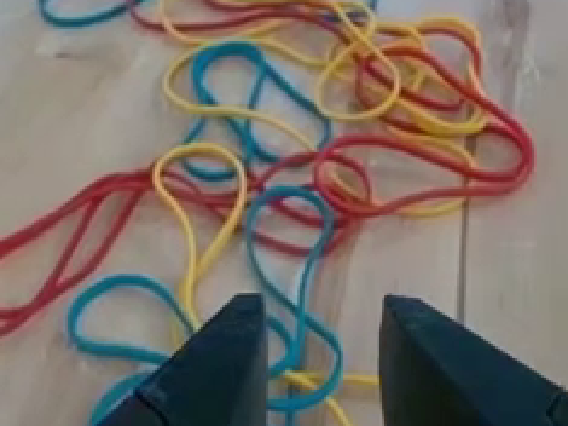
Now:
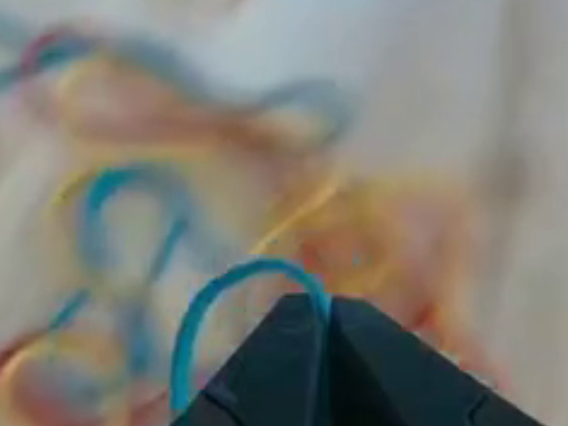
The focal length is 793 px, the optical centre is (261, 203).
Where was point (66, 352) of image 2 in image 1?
[196, 158]
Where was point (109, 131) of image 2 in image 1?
[199, 30]
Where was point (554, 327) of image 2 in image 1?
[564, 95]
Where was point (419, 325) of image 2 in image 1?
[457, 107]
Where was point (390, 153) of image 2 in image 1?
[413, 10]
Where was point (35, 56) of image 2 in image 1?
out of view
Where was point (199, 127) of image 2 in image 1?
[264, 16]
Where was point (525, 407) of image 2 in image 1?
[550, 145]
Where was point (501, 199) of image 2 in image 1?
[507, 25]
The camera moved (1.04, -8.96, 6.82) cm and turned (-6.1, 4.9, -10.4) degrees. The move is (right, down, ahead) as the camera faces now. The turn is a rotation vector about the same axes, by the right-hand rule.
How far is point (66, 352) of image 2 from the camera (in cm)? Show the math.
Match in image 1: (196, 158)
Lens distortion: small
Corrected for the turn = (196, 158) rotated by (6.1, -4.9, 10.4) degrees = (143, 54)
Disparity in y = 54 - 352 = -298 px
Pixels from centre = 54 - 203 = -149 px
Depth = (focal length · move down - pixels from centre · move ahead) / disparity = (793 · (-8.96) - (-149) · 6.82) / (-298) = (-7105.28 - (-1016.18)) / (-298) = -6089.1 / (-298) = 20.4 cm
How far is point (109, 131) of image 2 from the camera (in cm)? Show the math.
Match in image 1: (199, 30)
Lens distortion: small
Corrected for the turn = (199, 30) rotated by (6.1, -4.9, 10.4) degrees = (169, -78)
Disparity in y = -78 - 131 = -209 px
Pixels from centre = -78 - 203 = -281 px
Depth = (focal length · move down - pixels from centre · move ahead) / disparity = (793 · (-8.96) - (-281) · 6.82) / (-209) = (-7105.28 - (-1916.42)) / (-209) = -5188.86 / (-209) = 24.8 cm
